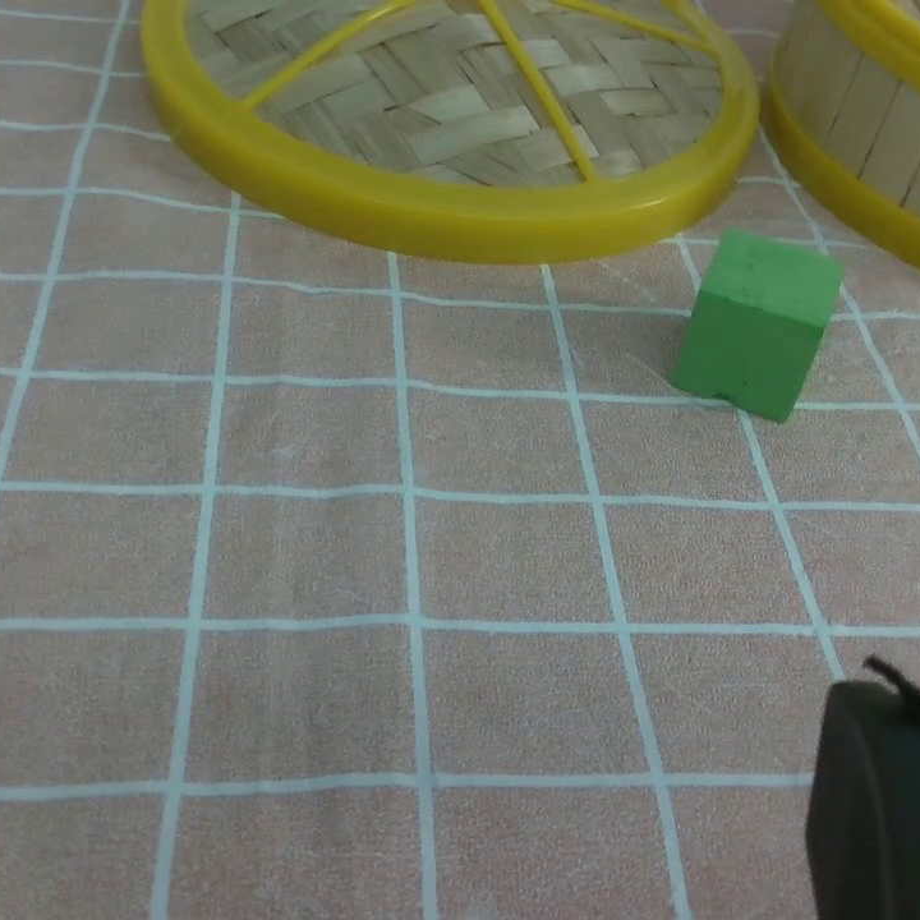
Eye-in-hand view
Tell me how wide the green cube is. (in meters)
approximately 0.034 m
